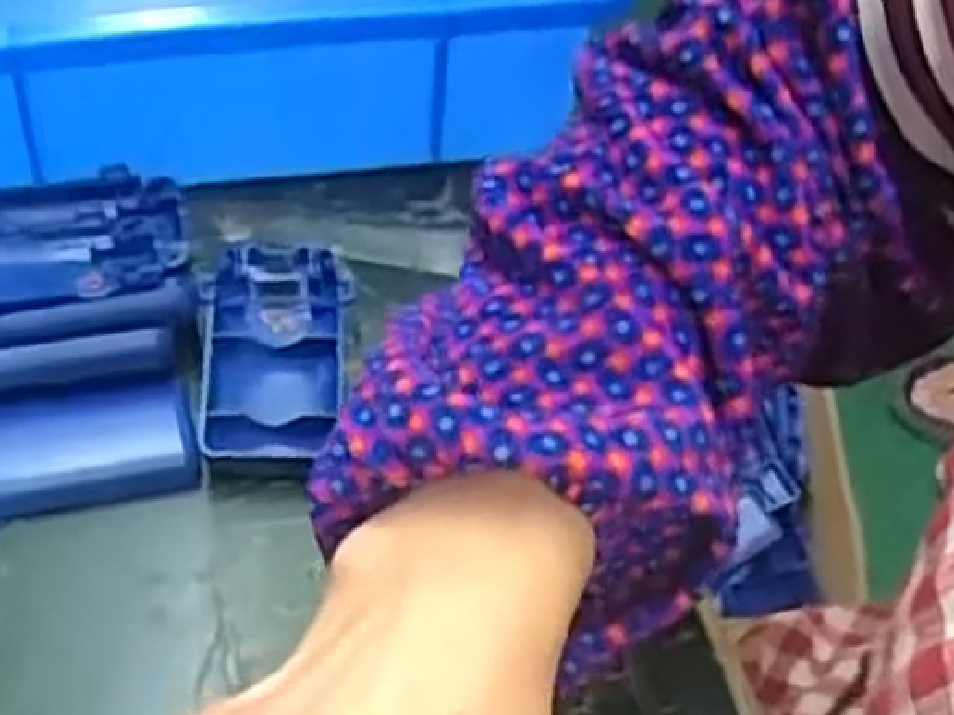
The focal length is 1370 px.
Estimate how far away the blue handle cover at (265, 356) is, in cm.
46.7
